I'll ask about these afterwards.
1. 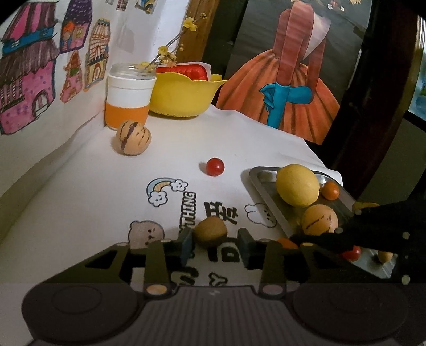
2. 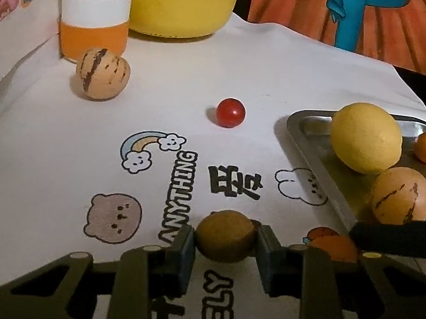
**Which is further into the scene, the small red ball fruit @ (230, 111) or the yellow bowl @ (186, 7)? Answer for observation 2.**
The yellow bowl

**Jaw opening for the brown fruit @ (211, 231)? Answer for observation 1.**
0.028 m

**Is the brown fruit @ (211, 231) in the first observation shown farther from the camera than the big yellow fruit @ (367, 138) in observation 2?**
No

